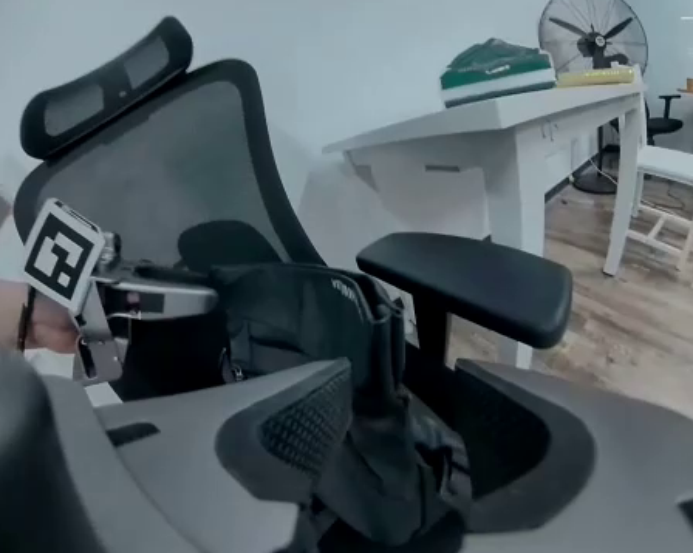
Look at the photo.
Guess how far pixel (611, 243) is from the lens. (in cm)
59.3

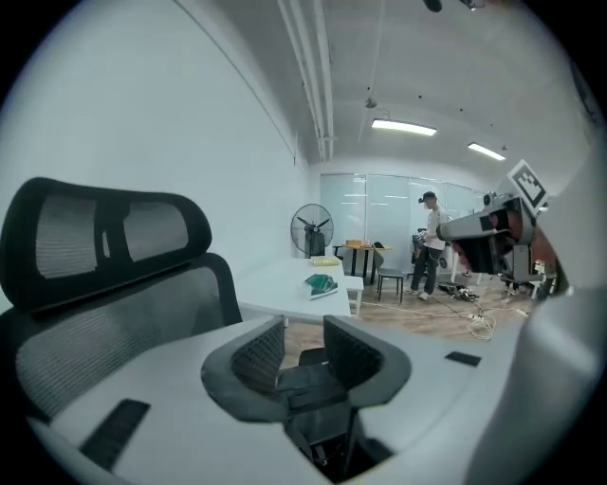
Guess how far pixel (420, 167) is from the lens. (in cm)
281.5

